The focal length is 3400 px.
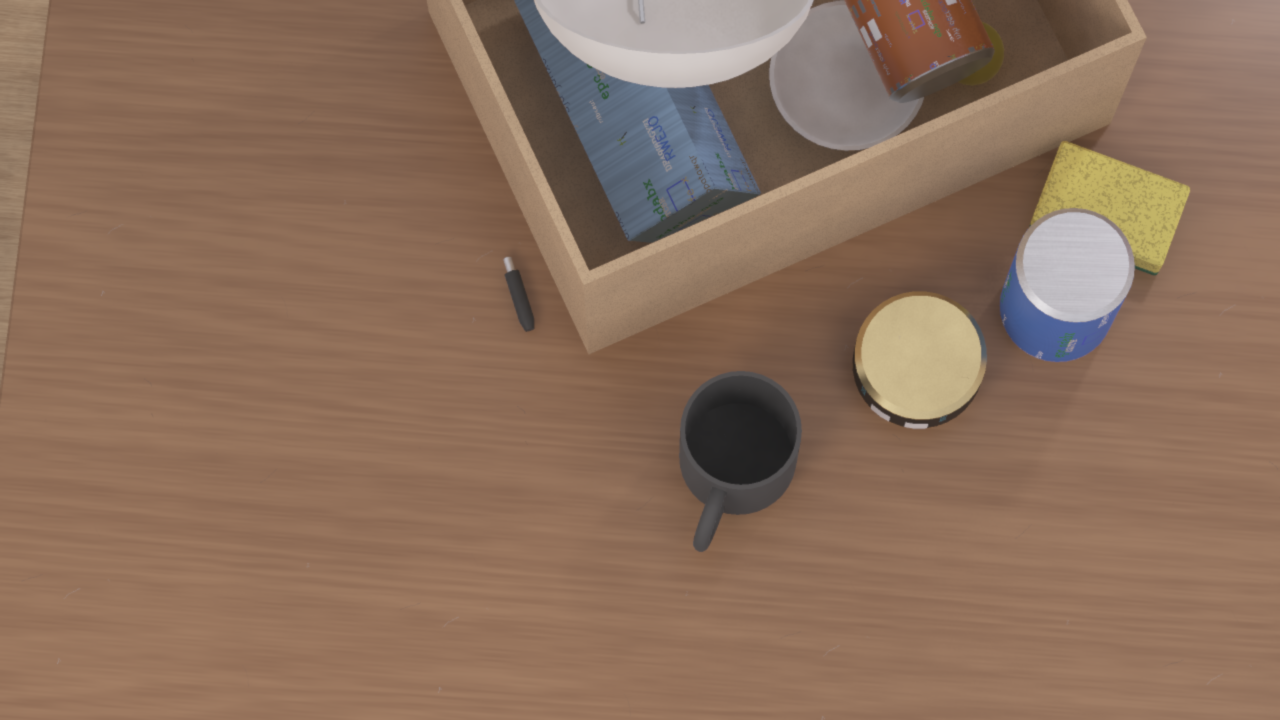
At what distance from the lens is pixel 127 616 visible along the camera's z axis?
2.175 m

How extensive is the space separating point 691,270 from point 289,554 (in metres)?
0.320

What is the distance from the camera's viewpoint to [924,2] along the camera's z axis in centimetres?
215.8

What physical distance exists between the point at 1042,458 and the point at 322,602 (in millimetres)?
473

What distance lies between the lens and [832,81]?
2255mm

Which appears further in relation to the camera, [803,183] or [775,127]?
[775,127]

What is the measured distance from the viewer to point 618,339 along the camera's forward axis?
7.265ft

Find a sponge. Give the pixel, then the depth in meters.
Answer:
(1117,199), 2.214 meters

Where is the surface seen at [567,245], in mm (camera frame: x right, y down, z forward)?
(-44, -69, 2058)

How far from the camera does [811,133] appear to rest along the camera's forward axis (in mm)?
2234

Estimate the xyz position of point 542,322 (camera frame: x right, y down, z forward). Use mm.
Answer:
(-64, -25, 2222)

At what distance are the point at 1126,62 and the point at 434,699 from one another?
59.4cm

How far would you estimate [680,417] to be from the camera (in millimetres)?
2206

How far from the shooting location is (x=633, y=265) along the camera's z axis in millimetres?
2060

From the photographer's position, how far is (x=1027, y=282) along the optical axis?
211.4 cm

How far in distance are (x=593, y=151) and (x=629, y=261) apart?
14.9 cm

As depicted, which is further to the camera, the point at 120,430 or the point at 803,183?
the point at 120,430

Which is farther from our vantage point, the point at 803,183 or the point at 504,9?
the point at 504,9

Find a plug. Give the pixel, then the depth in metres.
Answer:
[519, 296], 2.216 metres
